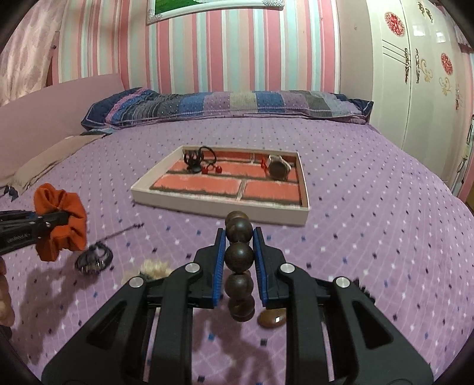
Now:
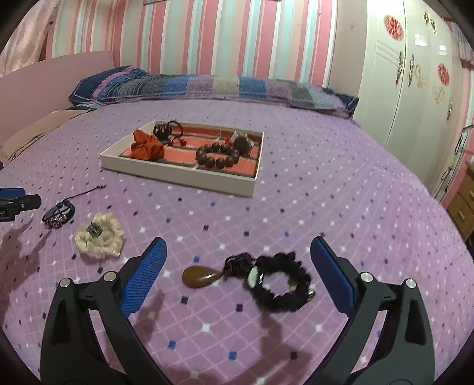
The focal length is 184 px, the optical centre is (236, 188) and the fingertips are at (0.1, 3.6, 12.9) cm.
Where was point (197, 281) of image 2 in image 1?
[273, 322]
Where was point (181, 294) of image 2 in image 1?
[259, 337]
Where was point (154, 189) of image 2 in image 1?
[202, 226]
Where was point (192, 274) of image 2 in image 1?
[267, 316]
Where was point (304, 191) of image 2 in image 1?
[349, 212]
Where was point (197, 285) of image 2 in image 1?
[273, 326]
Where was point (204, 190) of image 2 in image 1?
[256, 223]
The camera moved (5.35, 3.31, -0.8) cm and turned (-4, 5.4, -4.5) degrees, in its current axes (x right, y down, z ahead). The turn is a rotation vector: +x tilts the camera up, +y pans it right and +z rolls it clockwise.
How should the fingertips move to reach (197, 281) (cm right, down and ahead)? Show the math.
Same point in image 1: (273, 322)
Lens distortion: too large to triangulate
Depth ≈ 16.2 cm
Right of the camera ≈ -3.9 cm
Down from the camera ≈ 9.2 cm
From the fingertips = (right, down, depth) - fingertips = (-3.9, 9.2, 16.2) - (0.1, 3.6, 12.9) = (-4.0, 5.6, 3.3) cm
Is that point where the fingertips would close? no
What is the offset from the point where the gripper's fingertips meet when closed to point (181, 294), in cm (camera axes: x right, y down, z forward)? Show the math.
Same point in image 1: (259, 337)
Lens distortion: too large to triangulate
Depth ≈ 15.4 cm
Right of the camera ≈ -5.5 cm
Down from the camera ≈ 10.5 cm
From the fingertips = (right, down, depth) - fingertips = (-5.5, 10.5, 15.4) - (0.1, 3.6, 12.9) = (-5.6, 6.9, 2.5) cm
Is that point where the fingertips would close? no
